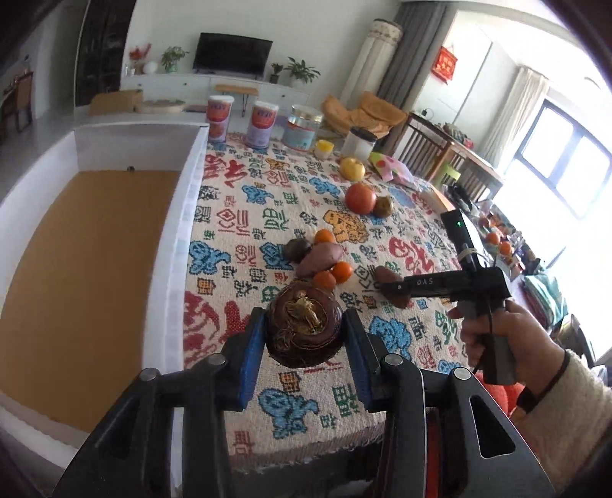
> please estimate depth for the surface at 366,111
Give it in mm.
The depth of the surface at 366,111 is 2177 millimetres.
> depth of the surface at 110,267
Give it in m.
Measured from the camera, the surface at 110,267 is 0.228 metres away.
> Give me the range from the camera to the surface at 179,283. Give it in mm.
The surface at 179,283 sits 228 millimetres from the camera.
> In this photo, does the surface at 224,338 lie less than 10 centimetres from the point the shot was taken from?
No
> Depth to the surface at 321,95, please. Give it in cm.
Relative to the camera, the surface at 321,95 sits at a depth of 256.0 centimetres.
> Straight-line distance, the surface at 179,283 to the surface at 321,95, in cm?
The real-world distance between the surface at 179,283 and the surface at 321,95 is approximately 313.6 centimetres.
